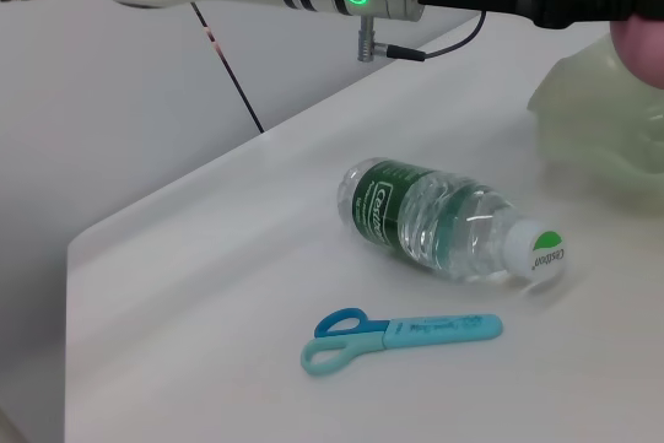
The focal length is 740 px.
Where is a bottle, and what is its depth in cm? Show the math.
Position in the image: (444, 221)
Edge pixels: (433, 269), (471, 179)
Apparent size = √((471 − 433)² + (269 − 179)²) = 98 px
Real size ≈ 5.9 cm
Depth = focal length × real size / apparent size = 740 × 5.9 / 98 = 44.6 cm
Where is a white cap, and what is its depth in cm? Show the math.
Position in the image: (534, 249)
Edge pixels: (505, 240), (564, 263)
Apparent size = √((564 − 505)² + (263 − 240)²) = 63 px
Real size ≈ 3.4 cm
Depth = focal length × real size / apparent size = 740 × 3.4 / 63 = 39.9 cm
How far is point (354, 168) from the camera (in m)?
0.525
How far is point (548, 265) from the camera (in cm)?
39.5
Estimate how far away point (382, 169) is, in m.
0.495
